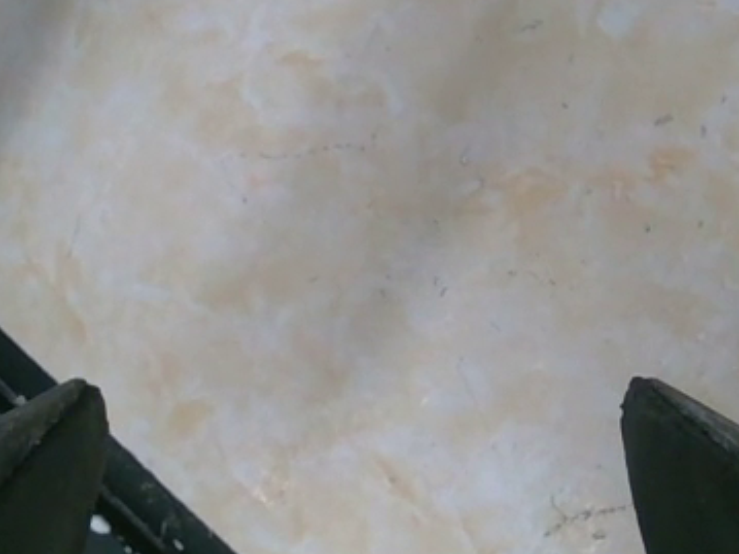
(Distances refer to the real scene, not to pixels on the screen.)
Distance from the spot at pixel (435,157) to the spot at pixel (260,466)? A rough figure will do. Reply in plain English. About 138mm apart.
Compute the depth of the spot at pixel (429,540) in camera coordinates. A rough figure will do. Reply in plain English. The camera is 314mm from the spot at pixel (429,540).
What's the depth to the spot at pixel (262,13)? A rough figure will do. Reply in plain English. 378mm from the camera.
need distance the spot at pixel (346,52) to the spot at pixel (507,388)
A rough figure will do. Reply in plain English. The distance is about 148mm.
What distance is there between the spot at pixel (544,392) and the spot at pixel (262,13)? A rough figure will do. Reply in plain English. Somewhere around 199mm.
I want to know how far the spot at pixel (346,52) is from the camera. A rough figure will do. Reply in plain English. Estimated at 356mm.
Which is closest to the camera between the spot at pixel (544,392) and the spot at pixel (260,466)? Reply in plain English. I'd say the spot at pixel (544,392).
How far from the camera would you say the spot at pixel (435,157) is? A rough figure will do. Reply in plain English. Around 331mm.
